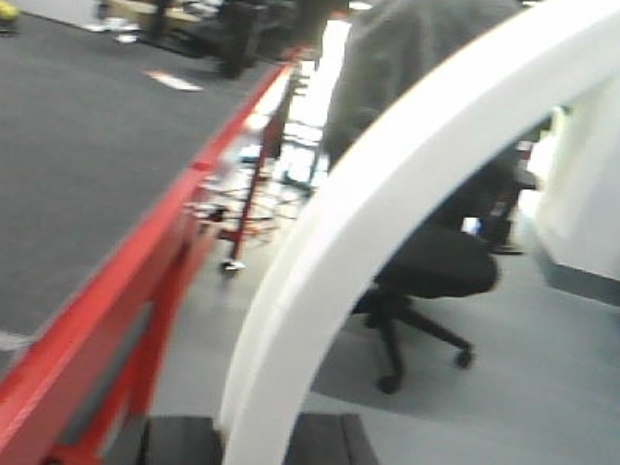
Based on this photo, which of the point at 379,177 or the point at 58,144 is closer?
the point at 379,177

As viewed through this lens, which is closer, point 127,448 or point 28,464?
point 127,448

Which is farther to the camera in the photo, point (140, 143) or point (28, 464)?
point (140, 143)

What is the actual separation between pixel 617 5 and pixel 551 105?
1.3 cm

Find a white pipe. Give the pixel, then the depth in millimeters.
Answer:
(404,141), 94 millimeters

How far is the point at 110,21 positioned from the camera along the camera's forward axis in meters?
2.219

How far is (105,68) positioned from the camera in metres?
1.706

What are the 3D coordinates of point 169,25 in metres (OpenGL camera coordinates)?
(-0.409, 0.605, -2.258)

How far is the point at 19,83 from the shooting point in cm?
139.3

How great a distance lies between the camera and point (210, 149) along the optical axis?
4.431 ft

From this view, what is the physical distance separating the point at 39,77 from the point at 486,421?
5.271 feet

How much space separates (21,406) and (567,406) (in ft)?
7.191

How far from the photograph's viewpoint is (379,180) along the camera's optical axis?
0.093 meters

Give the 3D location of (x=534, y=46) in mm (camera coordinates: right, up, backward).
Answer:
(25, 21, -92)

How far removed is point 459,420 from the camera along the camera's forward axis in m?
2.310

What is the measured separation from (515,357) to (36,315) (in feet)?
7.494

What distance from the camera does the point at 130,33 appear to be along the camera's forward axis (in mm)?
2183

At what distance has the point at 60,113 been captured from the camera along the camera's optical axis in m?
1.292
